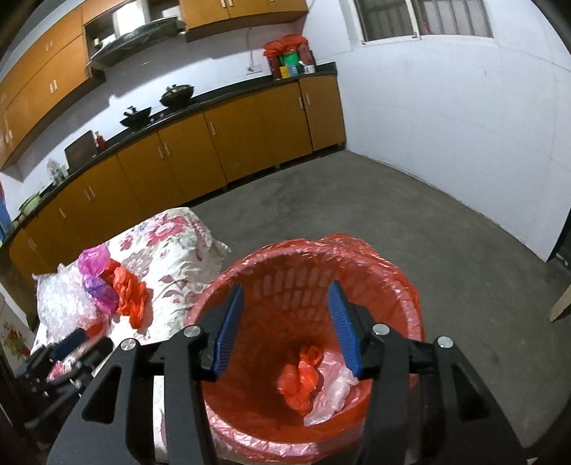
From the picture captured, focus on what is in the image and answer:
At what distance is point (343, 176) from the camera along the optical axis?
61.92 inches

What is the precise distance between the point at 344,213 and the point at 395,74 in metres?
1.00

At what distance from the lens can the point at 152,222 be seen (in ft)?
1.70

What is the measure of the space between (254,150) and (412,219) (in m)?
1.27

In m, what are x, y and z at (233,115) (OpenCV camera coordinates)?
(-0.392, -0.875, 1.488)

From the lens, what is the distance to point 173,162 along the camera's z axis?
58.47 inches

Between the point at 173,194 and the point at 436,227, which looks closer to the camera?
the point at 436,227

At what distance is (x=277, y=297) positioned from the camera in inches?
13.96

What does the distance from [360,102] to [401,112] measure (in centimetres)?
42.6

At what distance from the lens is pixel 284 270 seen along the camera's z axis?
340 millimetres

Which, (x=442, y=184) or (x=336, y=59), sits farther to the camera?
(x=336, y=59)

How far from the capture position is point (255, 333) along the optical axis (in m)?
0.34

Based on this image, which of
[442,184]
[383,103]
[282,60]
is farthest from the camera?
[282,60]

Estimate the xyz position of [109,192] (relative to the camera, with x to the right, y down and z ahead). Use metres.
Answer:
(-1.401, -0.317, 1.360)

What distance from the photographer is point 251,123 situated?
1575 millimetres

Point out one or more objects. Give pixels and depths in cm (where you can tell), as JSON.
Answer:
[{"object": "red lined trash basket", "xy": [250, 263], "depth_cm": 32.6}, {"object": "orange plastic bag", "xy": [300, 380], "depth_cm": 35.9}, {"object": "floral-covered table", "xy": [167, 242], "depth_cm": 42.7}, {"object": "clear plastic bag", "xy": [334, 384]}]

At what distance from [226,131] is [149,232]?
1299 millimetres

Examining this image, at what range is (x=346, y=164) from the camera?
1.73 metres
